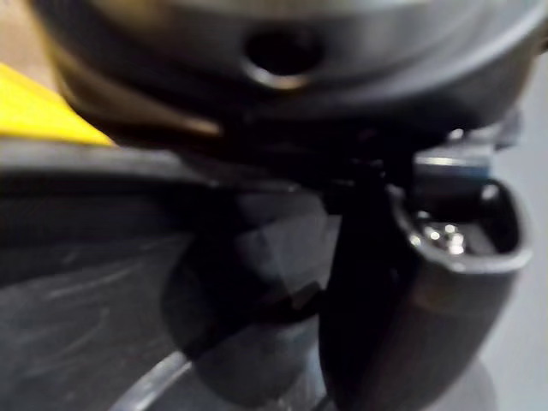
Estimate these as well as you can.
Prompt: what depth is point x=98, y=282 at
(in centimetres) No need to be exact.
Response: Around 6 cm

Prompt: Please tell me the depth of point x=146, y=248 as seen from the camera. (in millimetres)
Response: Around 63 mm

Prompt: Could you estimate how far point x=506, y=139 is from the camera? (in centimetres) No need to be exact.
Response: Around 6 cm

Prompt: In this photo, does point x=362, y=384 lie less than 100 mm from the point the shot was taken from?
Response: Yep

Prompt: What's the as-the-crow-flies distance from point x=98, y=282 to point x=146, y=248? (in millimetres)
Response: Around 12 mm

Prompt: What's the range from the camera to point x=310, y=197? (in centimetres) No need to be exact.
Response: Around 9 cm

